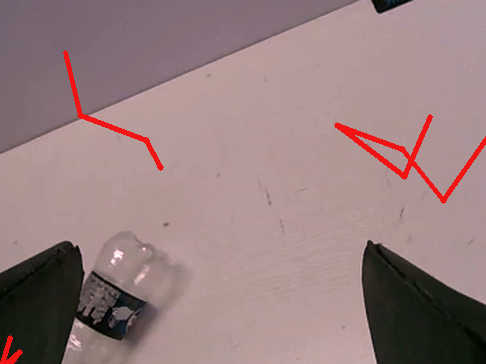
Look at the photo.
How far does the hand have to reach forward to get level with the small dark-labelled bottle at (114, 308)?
approx. 125 mm
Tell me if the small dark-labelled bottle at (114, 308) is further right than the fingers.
nope
